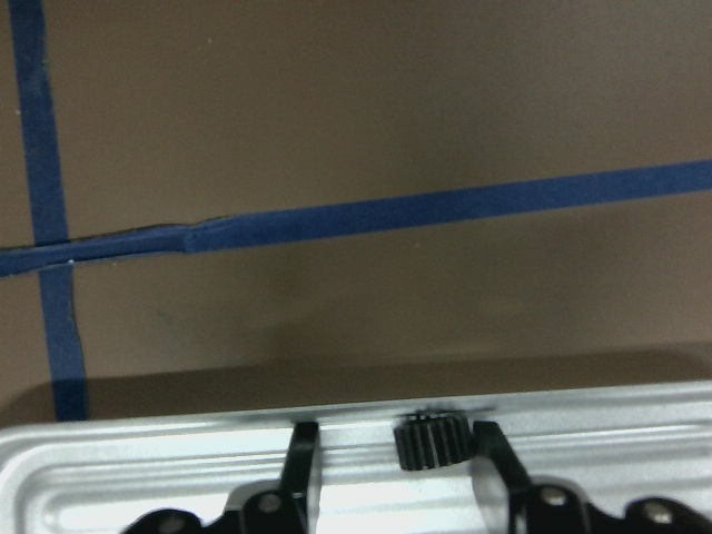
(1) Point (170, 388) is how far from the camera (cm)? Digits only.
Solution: 15.5
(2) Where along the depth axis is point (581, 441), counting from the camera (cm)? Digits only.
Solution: 15.9
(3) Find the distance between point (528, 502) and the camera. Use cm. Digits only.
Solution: 11.2
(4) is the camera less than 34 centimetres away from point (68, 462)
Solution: Yes
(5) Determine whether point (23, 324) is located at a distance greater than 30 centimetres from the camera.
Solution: No
